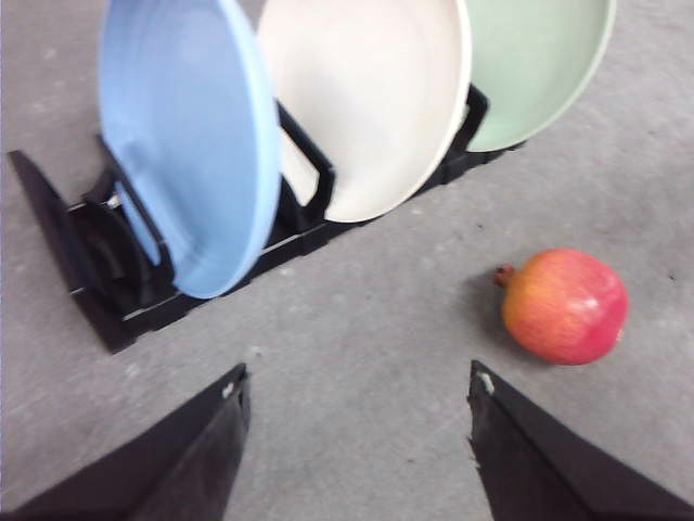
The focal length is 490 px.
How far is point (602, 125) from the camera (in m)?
0.531
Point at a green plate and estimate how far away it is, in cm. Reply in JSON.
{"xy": [538, 49], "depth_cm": 41.1}
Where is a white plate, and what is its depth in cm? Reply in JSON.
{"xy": [370, 75], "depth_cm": 37.0}
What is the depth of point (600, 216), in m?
0.458
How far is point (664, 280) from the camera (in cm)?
42.6
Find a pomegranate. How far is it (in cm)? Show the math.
Position in the image: (565, 306)
Endpoints: (546, 251), (583, 362)
Size in pixels = √((583 − 546)² + (362 − 251)²) = 117 px
Real size ≈ 7.8 cm
Distance from the camera = focal length × real size / size in pixels = 490 × 7.8 / 117 = 32.7 cm
